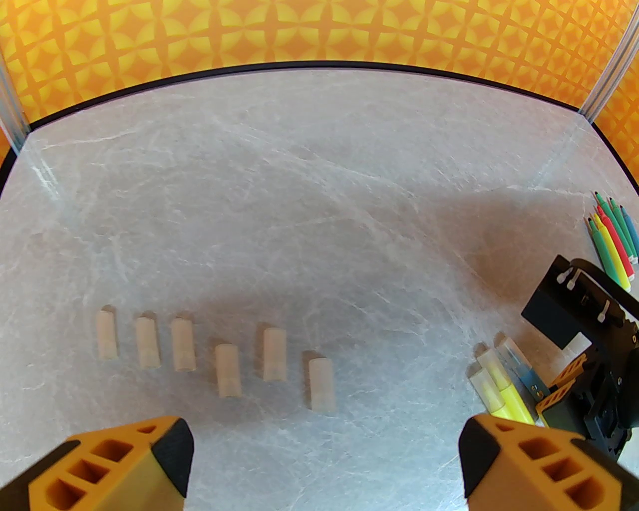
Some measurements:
Horizontally, the yellow highlighter at 489,361 is offset from the gripper to the right.
The yellow highlighter at 489,361 lies ahead of the gripper tips, along the gripper axis, by 0.107m.
